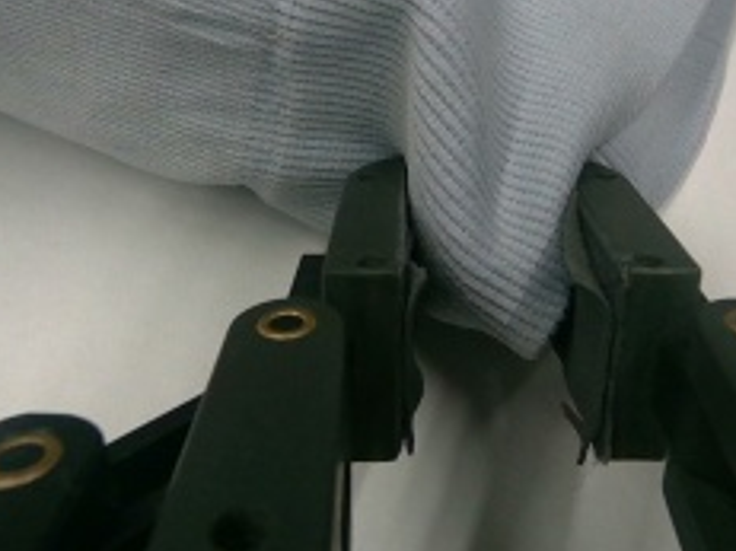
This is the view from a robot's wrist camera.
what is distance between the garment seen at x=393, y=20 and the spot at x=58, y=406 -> Roughly 0.076 metres
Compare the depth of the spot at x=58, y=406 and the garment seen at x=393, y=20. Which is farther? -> The spot at x=58, y=406
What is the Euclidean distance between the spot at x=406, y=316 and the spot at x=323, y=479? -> Roughly 0.027 metres
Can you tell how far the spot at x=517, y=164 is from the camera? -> Roughly 0.088 metres
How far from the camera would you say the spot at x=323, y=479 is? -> Roughly 0.055 metres
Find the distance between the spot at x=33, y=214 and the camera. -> Roughly 0.126 metres
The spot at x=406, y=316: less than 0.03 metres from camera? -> No
